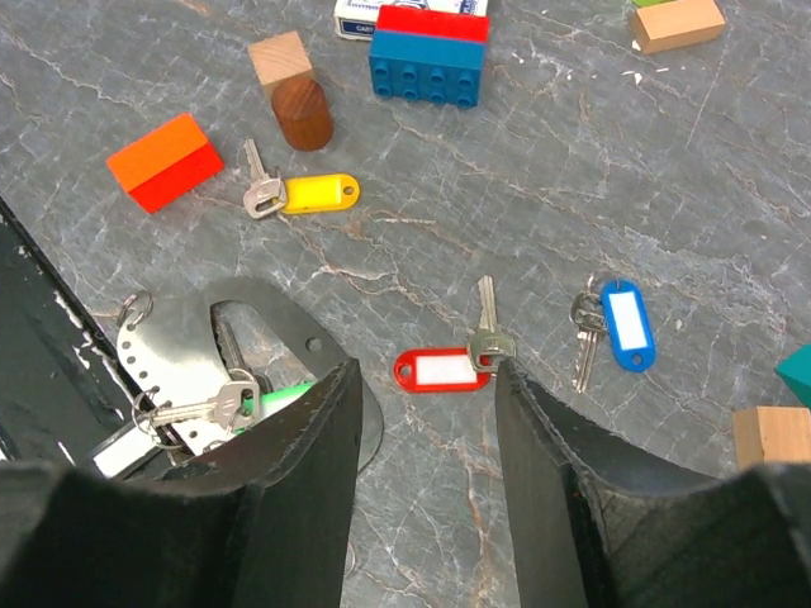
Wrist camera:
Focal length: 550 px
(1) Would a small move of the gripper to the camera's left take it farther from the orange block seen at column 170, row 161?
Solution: no
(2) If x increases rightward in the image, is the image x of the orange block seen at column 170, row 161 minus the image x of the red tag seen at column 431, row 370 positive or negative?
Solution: negative
